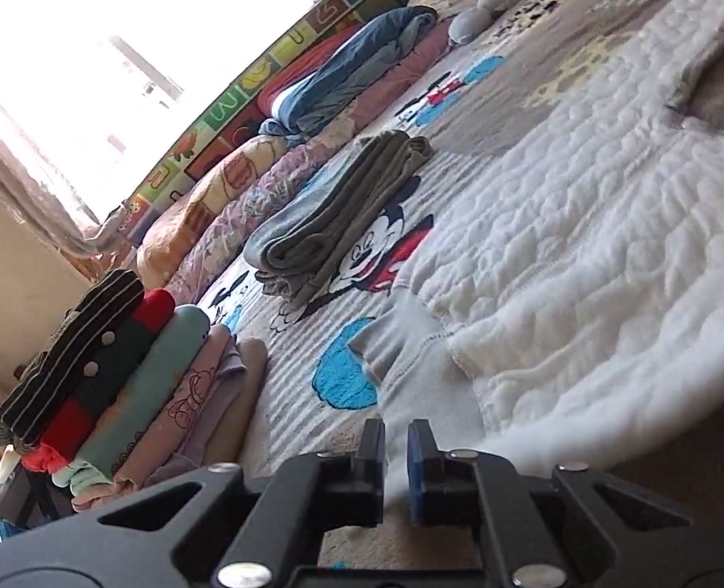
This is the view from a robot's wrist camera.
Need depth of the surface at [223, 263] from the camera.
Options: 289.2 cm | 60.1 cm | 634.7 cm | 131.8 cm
131.8 cm
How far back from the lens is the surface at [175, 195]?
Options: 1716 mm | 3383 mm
1716 mm
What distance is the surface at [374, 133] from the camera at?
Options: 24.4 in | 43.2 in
43.2 in
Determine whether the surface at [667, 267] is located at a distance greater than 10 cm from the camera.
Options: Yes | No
Yes
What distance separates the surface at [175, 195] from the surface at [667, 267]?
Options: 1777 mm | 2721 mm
1777 mm
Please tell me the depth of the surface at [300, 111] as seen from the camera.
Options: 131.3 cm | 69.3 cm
131.3 cm
